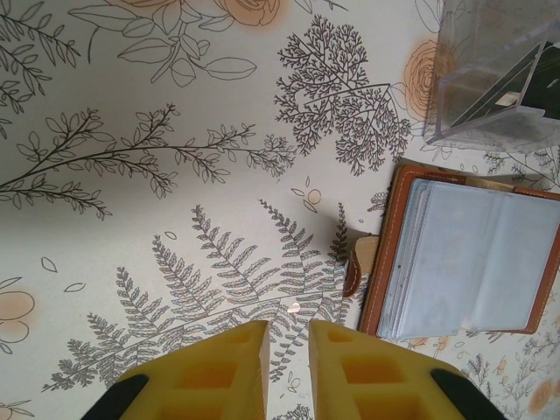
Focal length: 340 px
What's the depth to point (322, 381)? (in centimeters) About 6 centimetres from the camera.
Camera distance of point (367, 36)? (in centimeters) 16 centimetres from the camera.
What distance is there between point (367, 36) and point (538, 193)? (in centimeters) 16 centimetres or so.
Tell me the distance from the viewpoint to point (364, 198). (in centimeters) That's 18 centimetres.
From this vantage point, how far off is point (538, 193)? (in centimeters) I'd say 23 centimetres.
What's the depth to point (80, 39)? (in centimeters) Looks like 11 centimetres.
